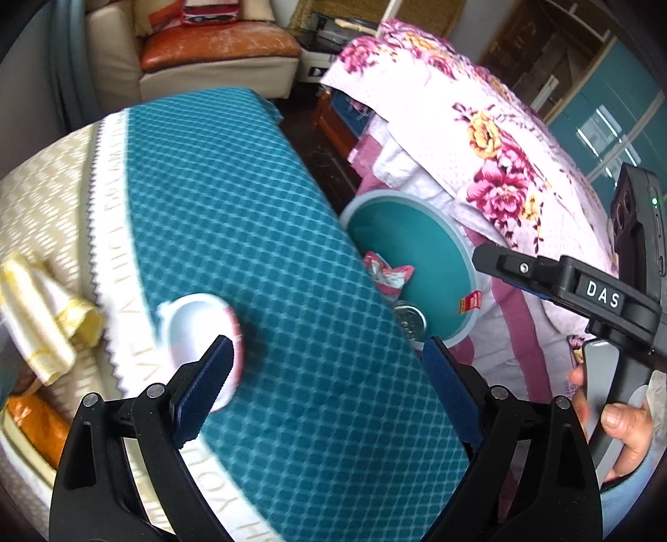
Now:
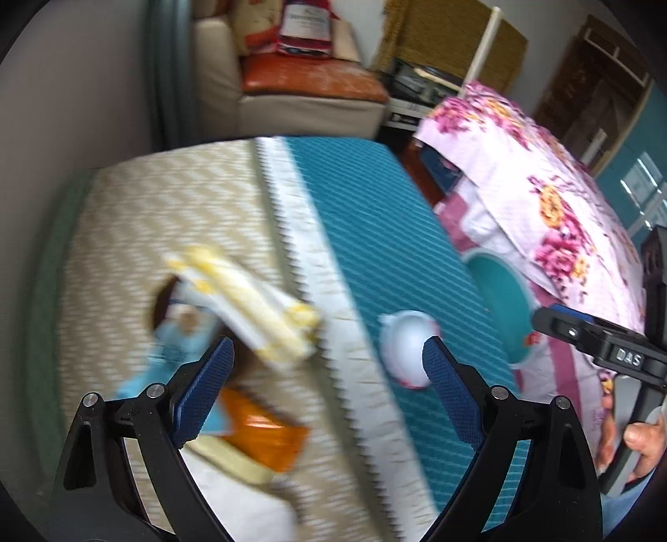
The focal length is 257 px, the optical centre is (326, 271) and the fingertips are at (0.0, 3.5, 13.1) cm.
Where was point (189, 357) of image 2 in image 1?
out of view
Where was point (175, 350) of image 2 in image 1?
out of view
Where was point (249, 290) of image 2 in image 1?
[30, 293]
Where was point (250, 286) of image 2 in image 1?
[33, 289]
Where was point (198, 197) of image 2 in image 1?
[37, 199]
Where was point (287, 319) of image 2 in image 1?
[60, 321]
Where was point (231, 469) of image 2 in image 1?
out of view
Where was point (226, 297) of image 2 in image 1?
[12, 305]
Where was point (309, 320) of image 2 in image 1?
[73, 319]
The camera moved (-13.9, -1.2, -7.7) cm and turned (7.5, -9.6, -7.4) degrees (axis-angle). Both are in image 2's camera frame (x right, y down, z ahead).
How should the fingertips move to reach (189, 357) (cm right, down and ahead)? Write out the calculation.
Same point in image 1: out of view, so can't triangulate
Estimated depth ≈ 14.2 cm
Right of the camera ≈ -8.8 cm
Down from the camera ≈ 5.5 cm
Offset = (right, down, depth) − fingertips = (-8.8, 5.5, 14.2) − (0.0, 3.5, 13.1) = (-8.8, 2.0, 1.1) cm
Between the fingers? no
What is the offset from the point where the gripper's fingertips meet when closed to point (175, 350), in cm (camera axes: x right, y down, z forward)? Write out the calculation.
Same point in image 1: out of view, so can't triangulate
Estimated depth ≈ 14.2 cm
Right of the camera ≈ -9.9 cm
Down from the camera ≈ 5.2 cm
Offset = (right, down, depth) − fingertips = (-9.9, 5.2, 14.2) − (0.0, 3.5, 13.1) = (-9.9, 1.7, 1.1) cm
Between the fingers? no
